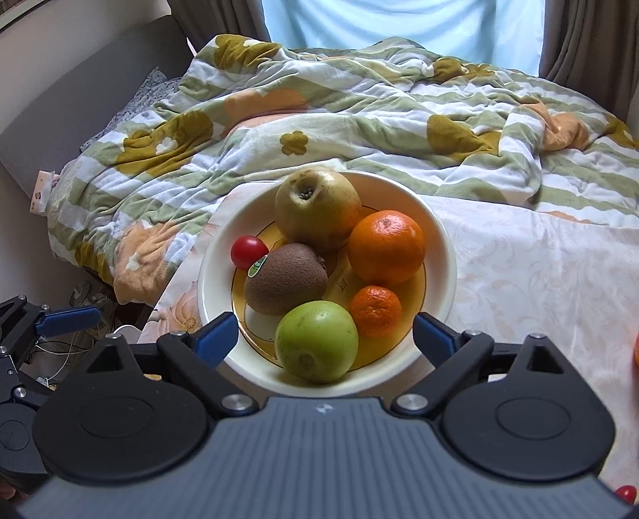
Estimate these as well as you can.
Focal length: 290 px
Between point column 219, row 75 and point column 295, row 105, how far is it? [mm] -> 343 mm
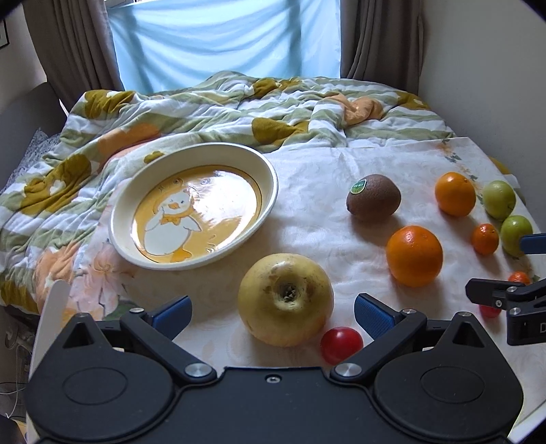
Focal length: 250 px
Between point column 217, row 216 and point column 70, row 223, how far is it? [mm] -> 607 mm
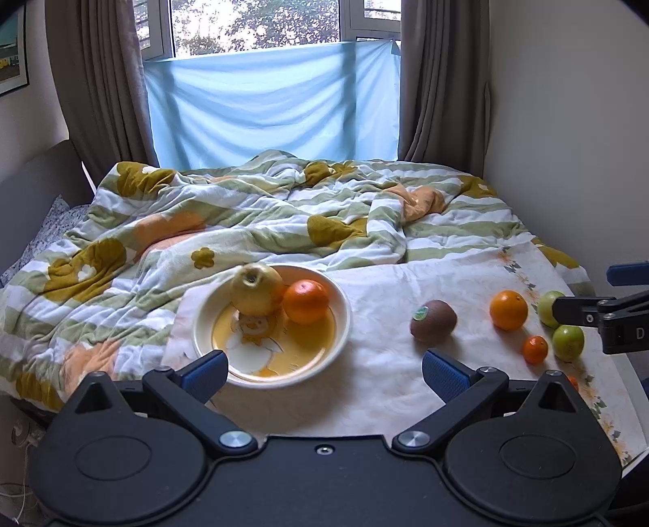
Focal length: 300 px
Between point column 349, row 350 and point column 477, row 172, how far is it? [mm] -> 1394 mm
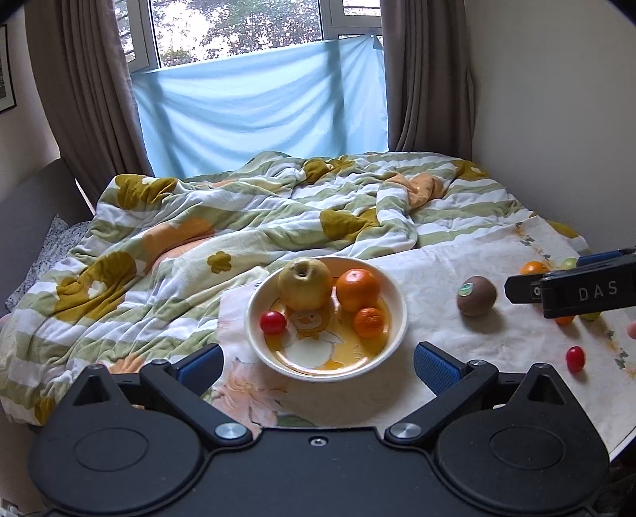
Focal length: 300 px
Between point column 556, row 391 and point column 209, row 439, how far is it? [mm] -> 103 mm
